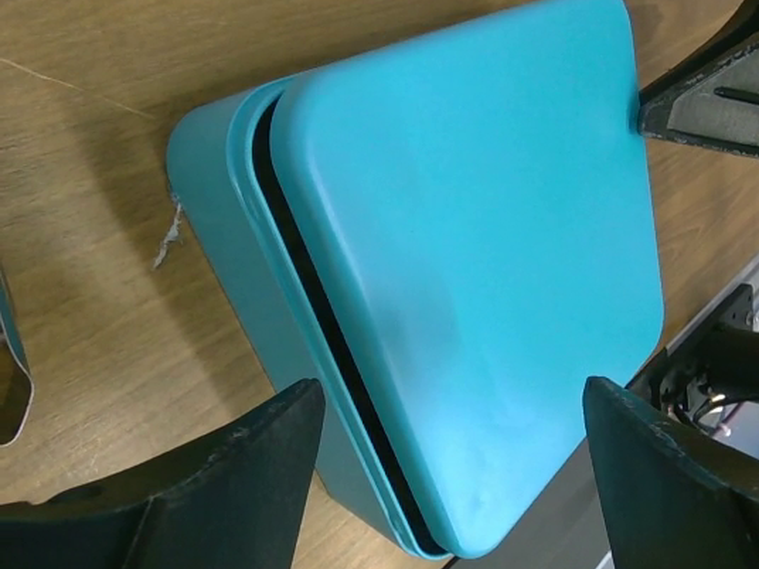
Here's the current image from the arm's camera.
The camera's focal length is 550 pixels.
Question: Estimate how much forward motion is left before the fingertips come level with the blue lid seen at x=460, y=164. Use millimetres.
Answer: 74 millimetres.

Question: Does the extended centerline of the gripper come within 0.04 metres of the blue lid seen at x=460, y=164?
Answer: Yes.

